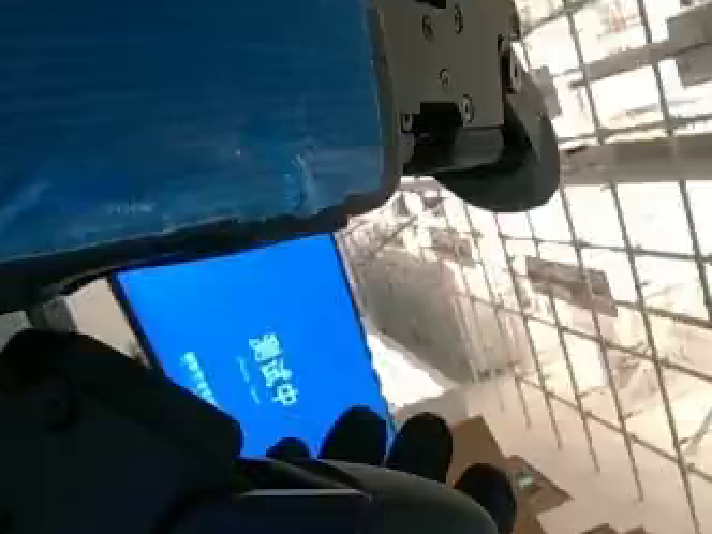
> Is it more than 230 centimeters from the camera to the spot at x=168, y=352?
no
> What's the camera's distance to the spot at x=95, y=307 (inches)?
Maybe 54.7 inches.
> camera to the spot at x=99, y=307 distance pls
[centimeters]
Estimated at 141.4 centimeters.
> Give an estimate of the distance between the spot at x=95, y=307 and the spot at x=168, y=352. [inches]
Somewhere around 6.4 inches.
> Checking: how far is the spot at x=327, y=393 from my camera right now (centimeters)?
Approximately 142.4 centimeters.
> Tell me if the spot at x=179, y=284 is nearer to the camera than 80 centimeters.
no
